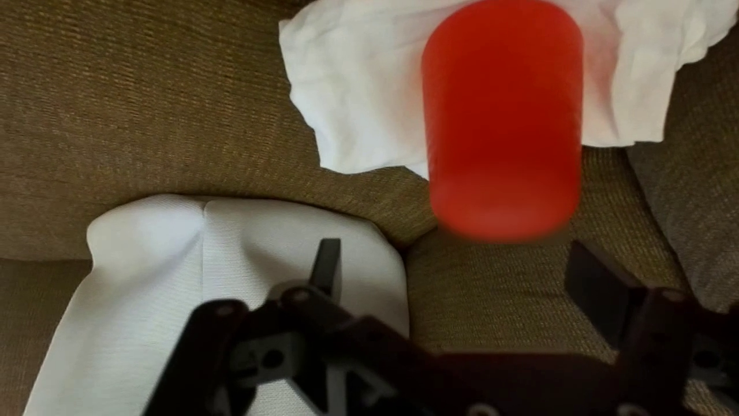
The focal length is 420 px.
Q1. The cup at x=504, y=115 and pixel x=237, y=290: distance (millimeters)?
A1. About 248 mm

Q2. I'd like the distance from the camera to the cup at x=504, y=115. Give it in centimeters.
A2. About 16 cm

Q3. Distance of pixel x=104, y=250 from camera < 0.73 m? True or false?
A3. True

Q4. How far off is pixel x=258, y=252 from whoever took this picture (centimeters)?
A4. About 35 cm

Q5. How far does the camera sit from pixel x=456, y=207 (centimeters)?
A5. About 16 cm

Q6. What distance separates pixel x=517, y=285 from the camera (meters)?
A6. About 0.37 m

